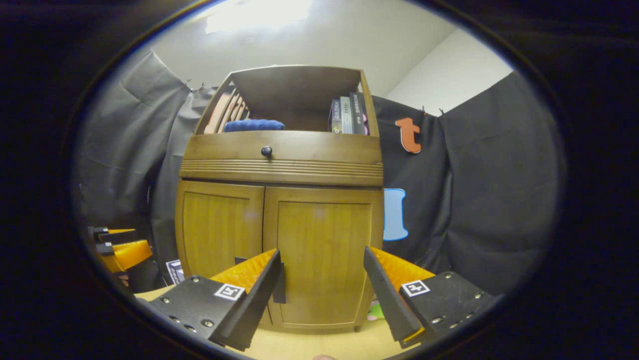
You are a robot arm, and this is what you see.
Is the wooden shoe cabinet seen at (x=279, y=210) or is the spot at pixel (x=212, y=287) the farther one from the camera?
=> the wooden shoe cabinet seen at (x=279, y=210)
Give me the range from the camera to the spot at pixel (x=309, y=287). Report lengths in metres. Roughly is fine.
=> about 0.31 m
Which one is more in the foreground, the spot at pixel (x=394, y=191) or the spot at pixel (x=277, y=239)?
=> the spot at pixel (x=277, y=239)
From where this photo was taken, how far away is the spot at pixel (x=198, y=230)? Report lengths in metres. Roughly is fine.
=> about 0.30 m
